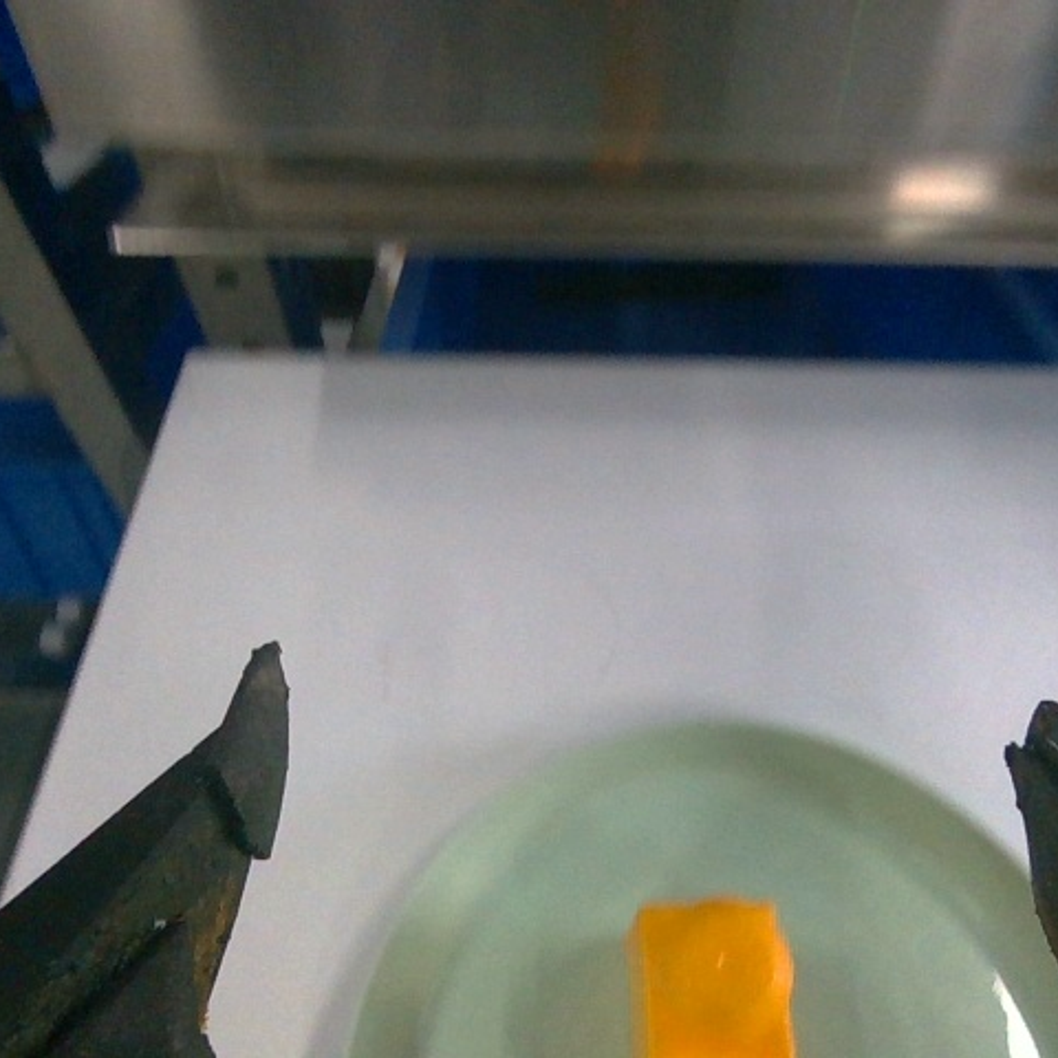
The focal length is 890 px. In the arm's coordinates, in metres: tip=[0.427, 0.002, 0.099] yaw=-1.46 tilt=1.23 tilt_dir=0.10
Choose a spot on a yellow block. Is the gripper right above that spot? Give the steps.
Yellow block: pixel (715, 979)
Going straight down, the gripper lands at: (600, 1030)
Error right in the image ≈ 0.021 m
Error up in the image ≈ -0.001 m
Image right, in the arm's axes = (cos(yaw), sin(yaw)) = (cos(-1.46), sin(-1.46)) = (0.111, -0.994)
Image up, in the arm's axes = (-sin(yaw), cos(yaw)) = (0.994, 0.111)
Move = error right × image right + error up × image up = 0.021 × (0.111, -0.994) + (-0.001) × (0.994, 0.111) = (0.001, -0.021) m
Goal = tip + move = (0.427, 0.002) + (0.001, -0.021) = (0.428, -0.019) m
Distance to move = √(0.001² + (-0.021)²) = 0.021 m
Lined up (within 0.02 m)? 0.021 ≥ 0.02, so no
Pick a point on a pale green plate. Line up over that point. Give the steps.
Pale green plate: pixel (525, 929)
Going straight down, the gripper lands at: (600, 1030)
Error right in the image ≈ -0.018 m
Error up in the image ≈ 0.024 m
Image right, in the arm's axes = (cos(yaw), sin(yaw)) = (cos(-1.46), sin(-1.46)) = (0.111, -0.994)
Image up, in the arm's axes = (-sin(yaw), cos(yaw)) = (0.994, 0.111)
Move = error right × image right + error up × image up = -0.018 × (0.111, -0.994) + 0.024 × (0.994, 0.111) = (0.022, 0.021) m
Goal = tip + move = (0.427, 0.002) + (0.022, 0.021) = (0.449, 0.023) m
Distance to move = √(0.022² + 0.021²) = 0.030 m
Lined up before moving (within 0.02 m)? 0.030 ≥ 0.02, so no
